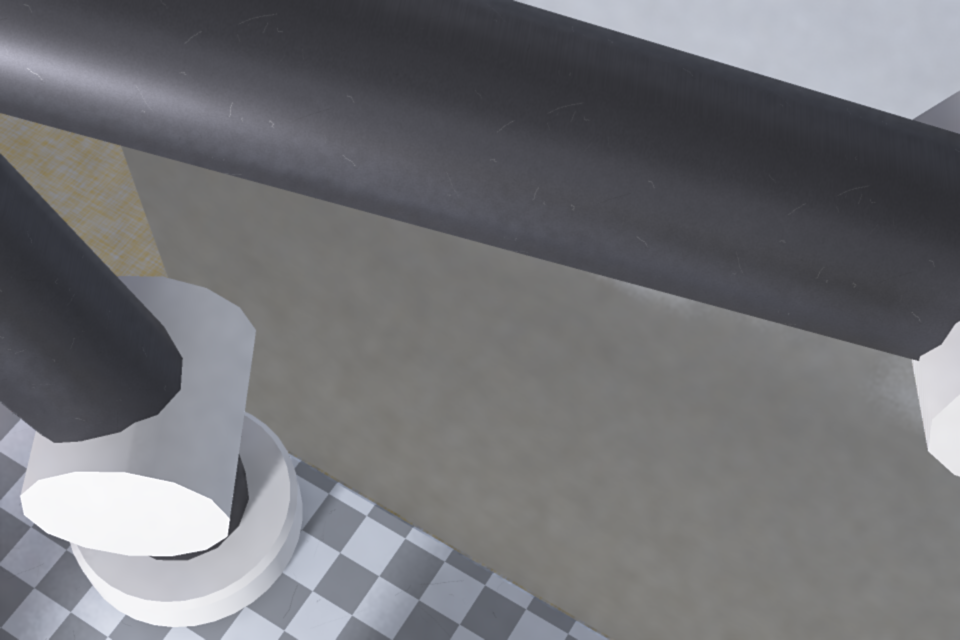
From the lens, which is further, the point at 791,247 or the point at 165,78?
the point at 791,247

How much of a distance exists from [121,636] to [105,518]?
0.137 m

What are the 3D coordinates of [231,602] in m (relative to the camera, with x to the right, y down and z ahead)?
(-0.147, 0.168, 0.764)

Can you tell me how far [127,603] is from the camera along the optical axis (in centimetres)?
75.3

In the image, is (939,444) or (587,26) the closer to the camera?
(587,26)

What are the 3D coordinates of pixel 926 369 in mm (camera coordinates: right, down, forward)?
(156, 17, 449)

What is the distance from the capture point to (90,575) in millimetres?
761

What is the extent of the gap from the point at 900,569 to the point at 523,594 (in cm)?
53.9

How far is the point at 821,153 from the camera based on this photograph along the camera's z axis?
41.6cm

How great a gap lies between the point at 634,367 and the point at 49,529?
0.618 m

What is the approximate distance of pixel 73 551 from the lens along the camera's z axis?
0.770 meters

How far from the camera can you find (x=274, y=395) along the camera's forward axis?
5.725ft

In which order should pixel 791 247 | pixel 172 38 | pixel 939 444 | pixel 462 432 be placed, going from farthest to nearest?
pixel 462 432
pixel 939 444
pixel 791 247
pixel 172 38

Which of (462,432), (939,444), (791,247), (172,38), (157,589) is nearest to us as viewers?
(172,38)

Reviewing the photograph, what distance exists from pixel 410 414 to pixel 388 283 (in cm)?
26.8

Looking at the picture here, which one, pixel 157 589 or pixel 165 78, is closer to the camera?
pixel 165 78

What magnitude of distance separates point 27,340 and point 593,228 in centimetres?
28.4

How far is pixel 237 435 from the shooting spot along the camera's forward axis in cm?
68.8

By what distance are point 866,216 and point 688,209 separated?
2.31 inches

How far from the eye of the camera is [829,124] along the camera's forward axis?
42.4 cm

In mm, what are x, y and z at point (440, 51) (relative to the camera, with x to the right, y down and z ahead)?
(-12, -83, 398)

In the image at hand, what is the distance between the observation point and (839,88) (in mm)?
794

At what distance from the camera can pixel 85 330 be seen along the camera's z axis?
0.590 m
